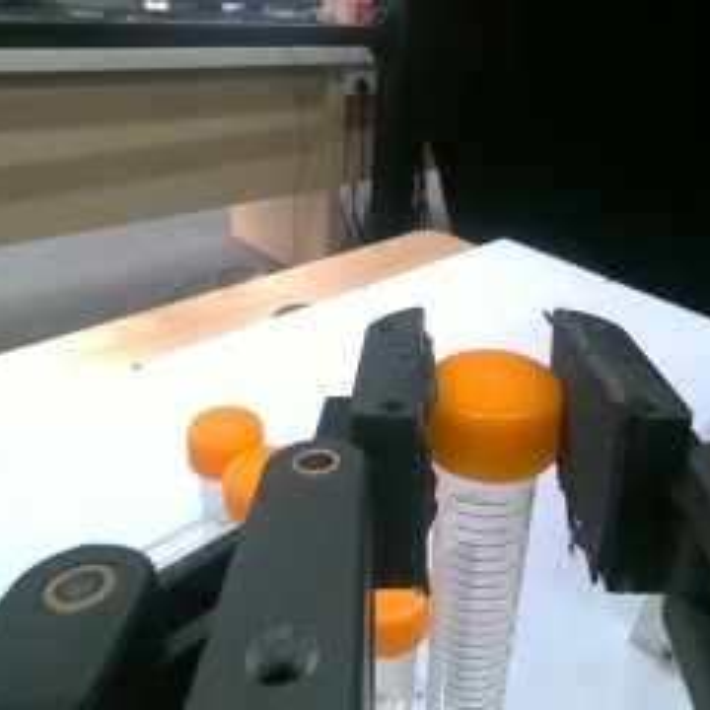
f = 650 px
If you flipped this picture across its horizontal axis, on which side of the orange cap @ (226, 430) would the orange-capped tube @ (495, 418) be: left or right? Right
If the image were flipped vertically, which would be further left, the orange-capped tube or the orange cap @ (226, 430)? The orange cap
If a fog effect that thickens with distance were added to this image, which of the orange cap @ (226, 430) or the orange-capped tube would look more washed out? The orange cap
